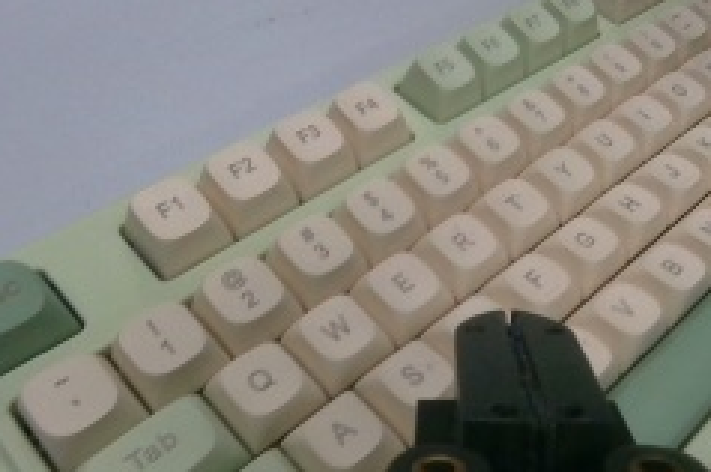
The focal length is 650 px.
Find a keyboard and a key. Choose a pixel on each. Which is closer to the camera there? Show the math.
Keyboard: at (661, 165), depth ≈ 17.7 cm
Key: at (82, 407), depth ≈ 11.8 cm
Depths: 11.8 < 17.7
Closer to the camera: key
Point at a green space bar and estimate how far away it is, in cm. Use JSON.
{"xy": [670, 392], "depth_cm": 13.7}
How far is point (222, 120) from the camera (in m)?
0.220
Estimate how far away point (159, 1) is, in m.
0.260
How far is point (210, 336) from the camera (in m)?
0.136
